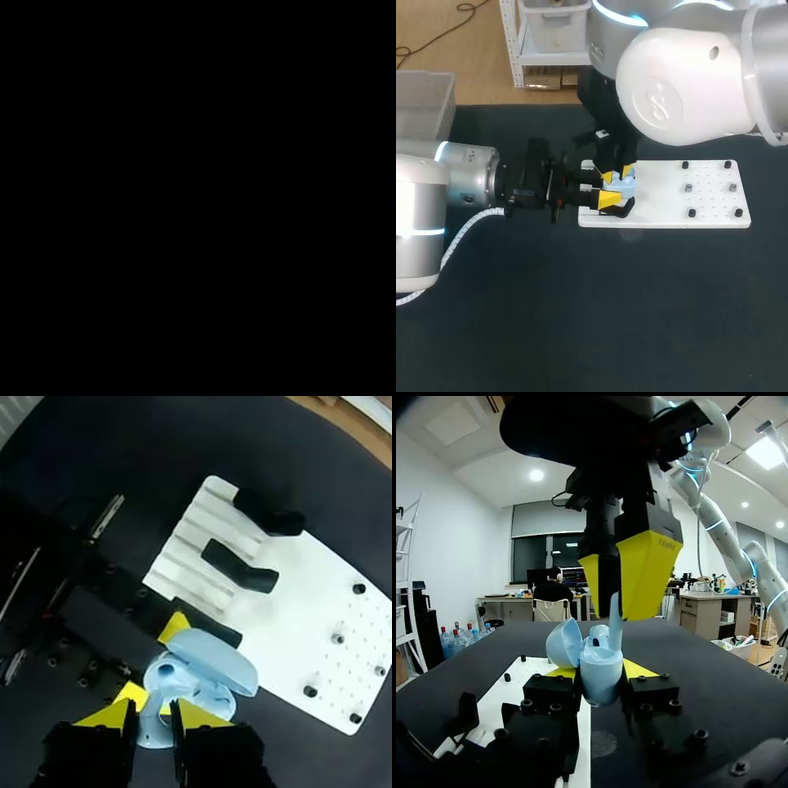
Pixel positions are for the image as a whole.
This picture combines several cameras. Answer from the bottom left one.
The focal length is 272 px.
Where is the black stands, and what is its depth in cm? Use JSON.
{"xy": [238, 568], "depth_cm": 22.7}
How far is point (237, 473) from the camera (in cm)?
25.7
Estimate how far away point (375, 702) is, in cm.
23.5
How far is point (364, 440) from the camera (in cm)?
98.5
